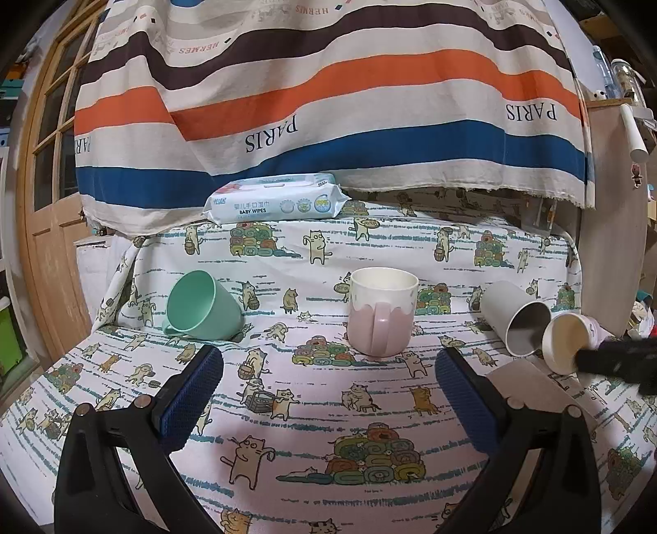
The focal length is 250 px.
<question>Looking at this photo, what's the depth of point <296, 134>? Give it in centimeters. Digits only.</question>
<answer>38.7</answer>
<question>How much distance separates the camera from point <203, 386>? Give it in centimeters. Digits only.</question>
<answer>8.6</answer>
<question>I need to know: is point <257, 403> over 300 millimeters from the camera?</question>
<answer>nope</answer>
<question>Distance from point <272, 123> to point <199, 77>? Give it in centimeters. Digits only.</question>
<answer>16.9</answer>
